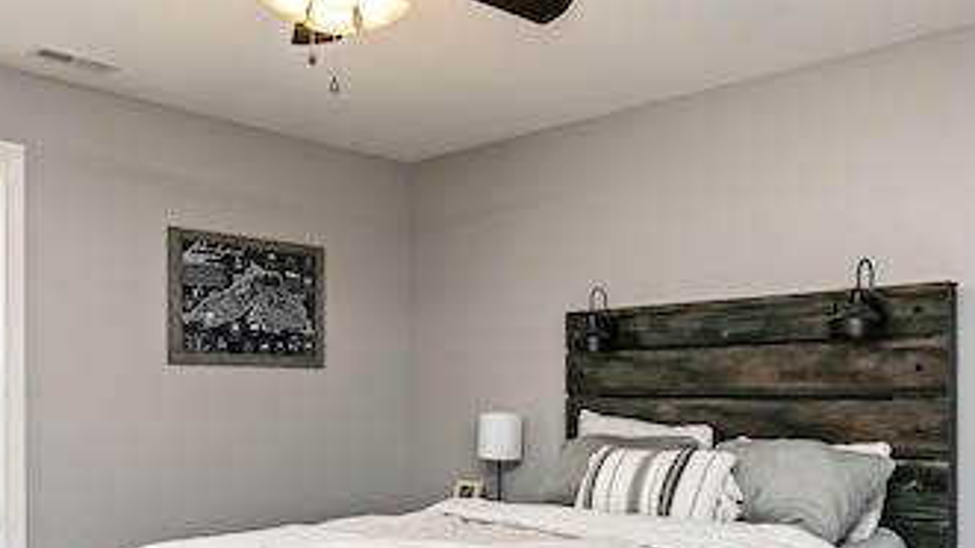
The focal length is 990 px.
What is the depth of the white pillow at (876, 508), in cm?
349.3
